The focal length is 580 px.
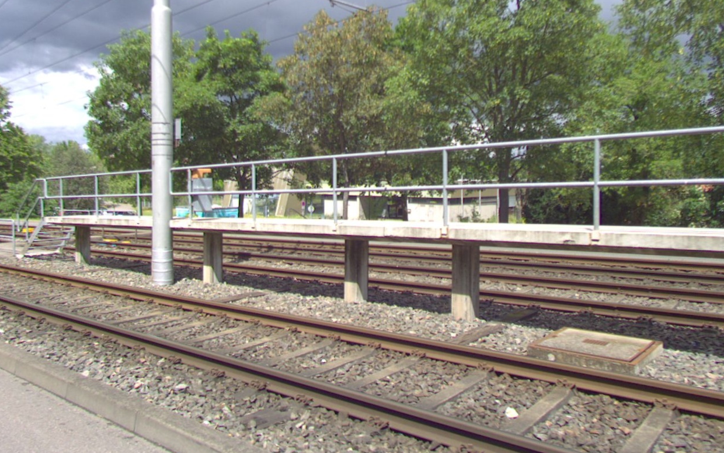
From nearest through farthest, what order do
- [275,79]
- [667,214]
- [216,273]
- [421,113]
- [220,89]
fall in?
[216,273] → [421,113] → [220,89] → [275,79] → [667,214]

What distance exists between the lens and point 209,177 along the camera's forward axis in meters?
9.80

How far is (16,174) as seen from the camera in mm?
61412

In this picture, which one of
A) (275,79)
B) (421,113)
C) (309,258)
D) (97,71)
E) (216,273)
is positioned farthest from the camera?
(97,71)

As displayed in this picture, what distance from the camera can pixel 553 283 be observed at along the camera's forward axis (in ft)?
29.8

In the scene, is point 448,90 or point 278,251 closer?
point 278,251

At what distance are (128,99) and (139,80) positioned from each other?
123 cm

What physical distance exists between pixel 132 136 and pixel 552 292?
86.9 ft

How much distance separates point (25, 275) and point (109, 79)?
2176 cm

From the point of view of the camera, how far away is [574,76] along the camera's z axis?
1887cm

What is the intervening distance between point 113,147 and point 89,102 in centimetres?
251

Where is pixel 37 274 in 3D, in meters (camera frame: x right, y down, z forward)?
(-6.32, 0.91, 11.19)

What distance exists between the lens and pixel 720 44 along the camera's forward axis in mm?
13831

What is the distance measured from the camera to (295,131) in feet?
78.4

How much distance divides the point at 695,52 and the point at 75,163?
171ft

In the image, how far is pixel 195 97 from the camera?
24.0m

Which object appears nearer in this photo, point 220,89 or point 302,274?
point 302,274

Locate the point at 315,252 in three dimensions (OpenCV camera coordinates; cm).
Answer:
(-117, 61, 1456)

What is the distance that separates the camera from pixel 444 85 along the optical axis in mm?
18490

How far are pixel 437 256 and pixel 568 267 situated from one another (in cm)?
272

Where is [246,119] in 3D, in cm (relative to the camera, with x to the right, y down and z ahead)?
(-512, -460, 2540)

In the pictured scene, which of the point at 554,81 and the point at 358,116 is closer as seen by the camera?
the point at 554,81

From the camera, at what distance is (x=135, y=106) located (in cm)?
3293
